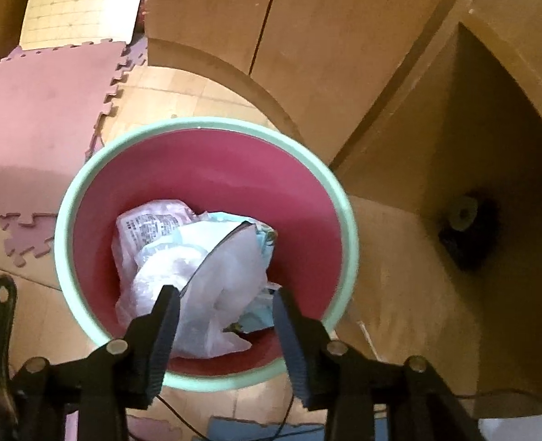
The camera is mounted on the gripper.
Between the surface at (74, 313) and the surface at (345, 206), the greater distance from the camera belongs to the surface at (345, 206).
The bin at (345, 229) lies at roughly 0.24 metres from the camera.
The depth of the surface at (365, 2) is 0.26 metres.
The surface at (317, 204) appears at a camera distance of 0.27 metres.
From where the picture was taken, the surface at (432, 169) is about 0.37 metres away.
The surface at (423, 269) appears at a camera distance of 0.43 metres.
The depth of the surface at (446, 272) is 0.45 metres.
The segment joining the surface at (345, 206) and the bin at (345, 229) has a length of 0.02 metres.
